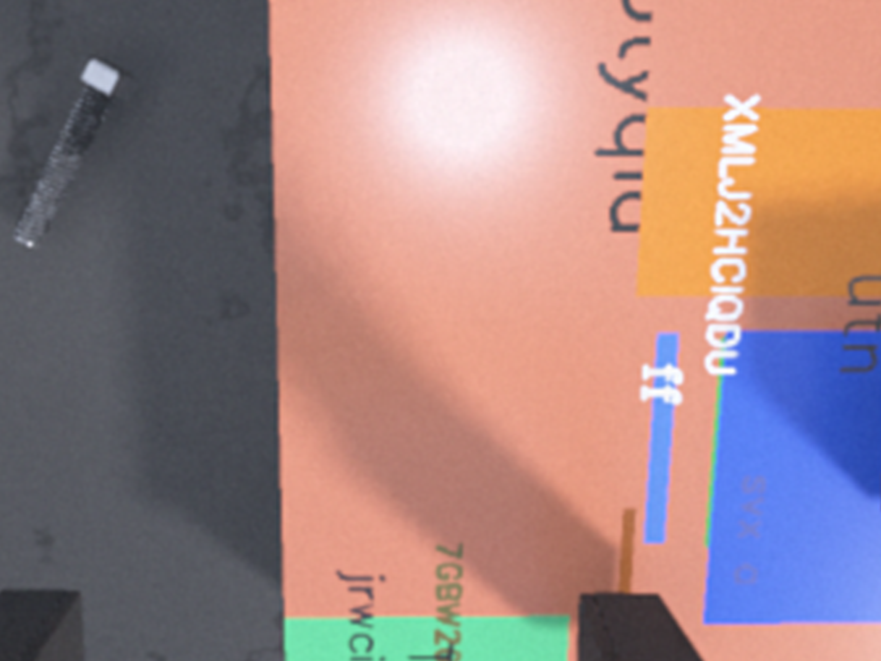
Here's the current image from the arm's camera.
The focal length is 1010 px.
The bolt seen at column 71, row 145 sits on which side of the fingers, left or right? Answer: Left.
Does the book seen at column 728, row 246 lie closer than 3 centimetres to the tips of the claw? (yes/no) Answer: No.
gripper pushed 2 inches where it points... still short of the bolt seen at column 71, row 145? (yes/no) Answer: No.
